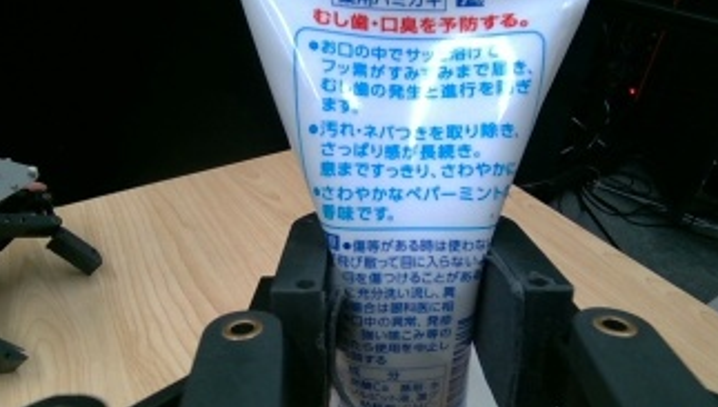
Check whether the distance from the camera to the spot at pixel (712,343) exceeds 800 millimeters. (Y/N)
N
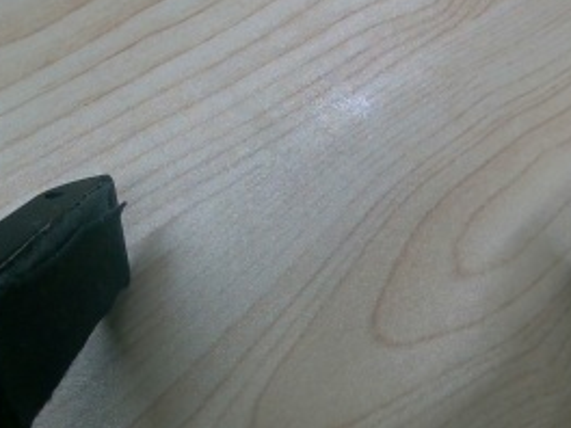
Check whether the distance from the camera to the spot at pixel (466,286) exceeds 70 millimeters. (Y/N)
Y
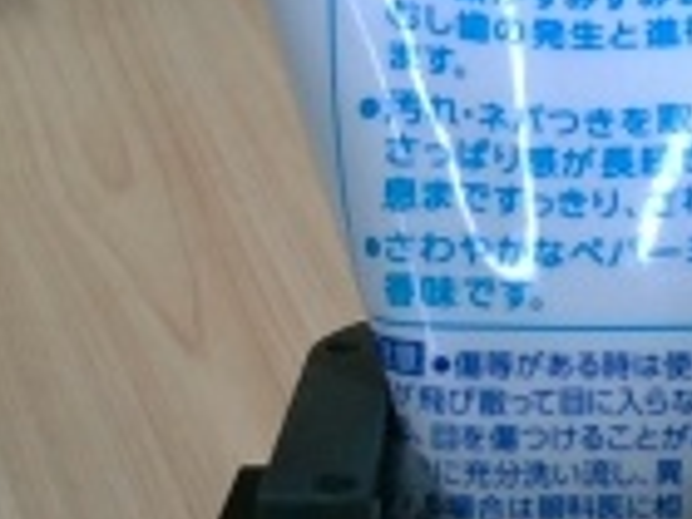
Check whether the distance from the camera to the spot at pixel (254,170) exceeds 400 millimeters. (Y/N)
N
